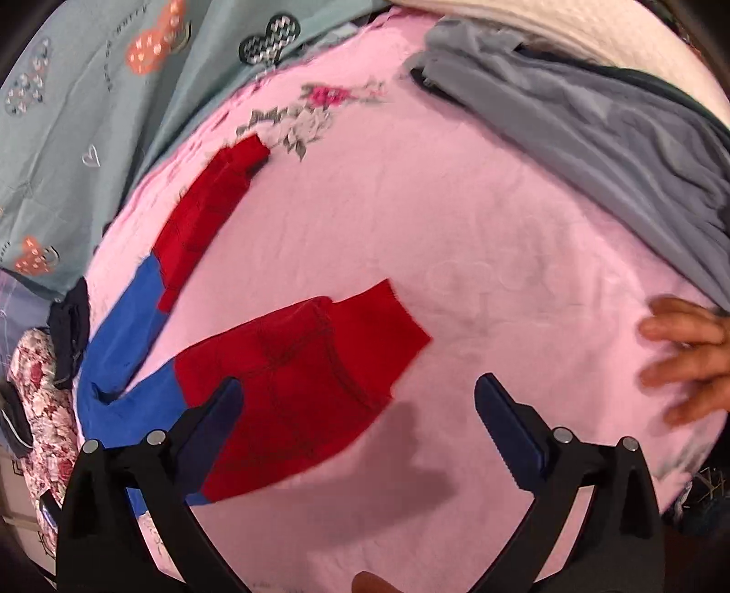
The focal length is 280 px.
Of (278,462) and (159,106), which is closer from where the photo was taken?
(278,462)

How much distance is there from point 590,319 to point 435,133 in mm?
219

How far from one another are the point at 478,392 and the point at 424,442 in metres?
0.064

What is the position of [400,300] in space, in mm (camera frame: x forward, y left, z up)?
(191, -26, -2)

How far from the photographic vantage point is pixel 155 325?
10.94 inches

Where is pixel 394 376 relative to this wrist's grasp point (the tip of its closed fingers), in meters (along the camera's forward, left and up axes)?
(0.036, -0.019, -0.011)

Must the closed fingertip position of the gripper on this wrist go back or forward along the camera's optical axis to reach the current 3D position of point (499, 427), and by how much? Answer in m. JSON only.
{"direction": "back", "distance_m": 0.047}

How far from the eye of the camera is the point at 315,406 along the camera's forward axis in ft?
0.526

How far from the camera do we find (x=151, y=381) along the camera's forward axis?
24.0 cm

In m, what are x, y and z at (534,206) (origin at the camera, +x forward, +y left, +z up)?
(0.180, -0.134, 0.070)

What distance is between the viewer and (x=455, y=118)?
0.245 meters

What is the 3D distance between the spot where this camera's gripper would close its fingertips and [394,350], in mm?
42

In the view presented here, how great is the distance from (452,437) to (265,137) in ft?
1.323

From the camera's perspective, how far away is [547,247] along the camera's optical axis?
0.165m

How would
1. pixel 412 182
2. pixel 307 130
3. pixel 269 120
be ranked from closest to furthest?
pixel 412 182 → pixel 307 130 → pixel 269 120

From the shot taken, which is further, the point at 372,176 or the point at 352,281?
the point at 372,176

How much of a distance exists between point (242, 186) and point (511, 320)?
0.299 metres

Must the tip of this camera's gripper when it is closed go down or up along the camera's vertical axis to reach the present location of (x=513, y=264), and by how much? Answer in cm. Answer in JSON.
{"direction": "up", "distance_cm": 5.9}

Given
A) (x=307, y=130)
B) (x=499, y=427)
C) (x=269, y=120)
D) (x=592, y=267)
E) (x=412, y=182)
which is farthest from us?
(x=269, y=120)

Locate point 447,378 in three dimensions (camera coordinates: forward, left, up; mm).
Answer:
(159, -51, -49)

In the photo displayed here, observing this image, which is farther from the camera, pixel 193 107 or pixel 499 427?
pixel 193 107

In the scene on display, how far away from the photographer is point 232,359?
0.187 metres

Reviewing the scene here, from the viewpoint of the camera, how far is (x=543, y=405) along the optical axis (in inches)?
5.11

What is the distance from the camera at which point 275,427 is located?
6.38 inches

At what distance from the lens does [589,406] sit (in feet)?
0.386

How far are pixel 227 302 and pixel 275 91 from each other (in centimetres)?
37.7

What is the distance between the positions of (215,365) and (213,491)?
0.365 ft
